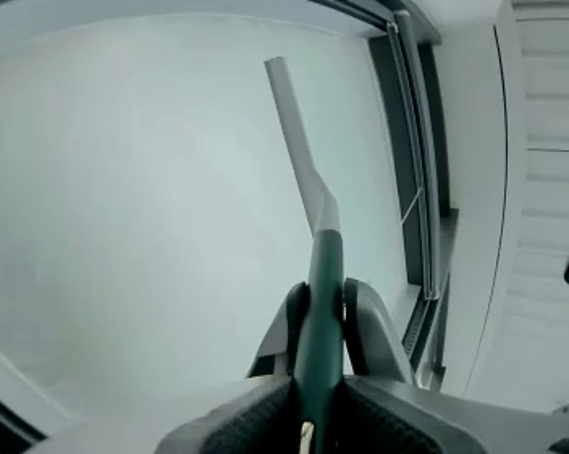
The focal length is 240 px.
**Question:** I want the one farther from the camera, the point at (422, 294) or the handle at (322, 319). Answer in JSON.
**Answer:** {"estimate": "point at (422, 294)"}

**Question:** Does the point at (467, 138) sit beyond the 2000 mm mark from the camera? Answer in JSON.
**Answer:** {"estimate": false}

**Question:** Could you estimate how much farther the point at (466, 281) is from the camera than the point at (379, 175)? In mm, please. Answer in JSON.
**Answer:** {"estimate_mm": 819}

**Question:** Give me the depth of the point at (455, 183). In mm, please. Answer in JSON.
**Answer:** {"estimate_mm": 1187}

**Question:** distance camera the point at (464, 220)
In mm, please. Answer in JSON.
**Answer:** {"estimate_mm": 1241}

